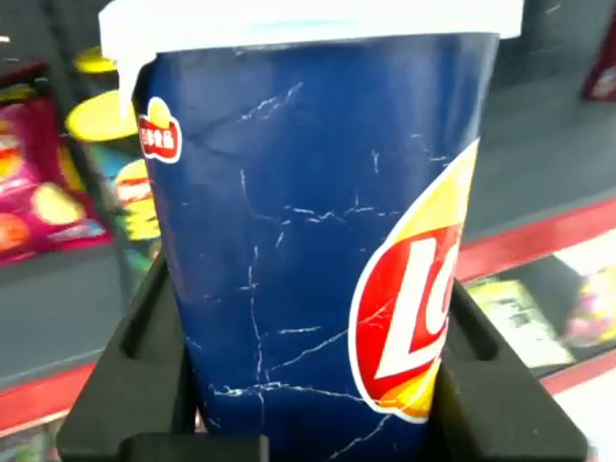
how far past point (94, 220) is point (551, 14), depth-wise
Answer in cm. A rough figure will do. Return JSON.
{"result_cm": 24}
What's the camera's distance to point (590, 148), in cm? A rough figure will do. Return JSON.
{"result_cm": 62}
Please give distance of point (109, 298) from point (491, 119). Answer in cm. A rough figure will do. Return JSON.
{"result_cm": 58}
Could you estimate how far point (109, 298) is from the camera, in cm? A rough figure will do. Return JSON.
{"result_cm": 43}
Estimate depth: point (491, 119). Answer in cm. A rough figure will do. Return JSON.
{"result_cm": 68}
Quick one: depth of point (603, 361), in cm? A rough figure will do. Return JSON.
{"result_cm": 87}
